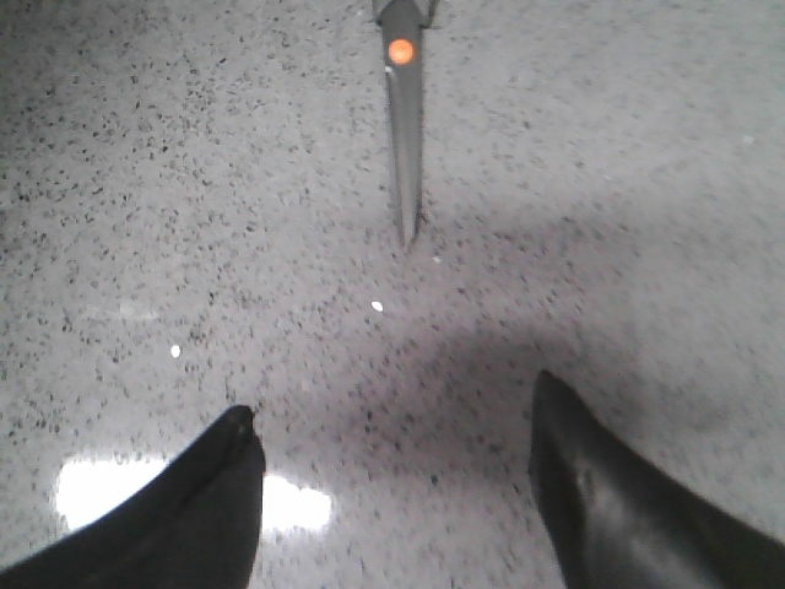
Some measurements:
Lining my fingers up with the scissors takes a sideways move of 0.4 centimeters to the right.
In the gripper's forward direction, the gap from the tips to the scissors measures 17.3 centimeters.
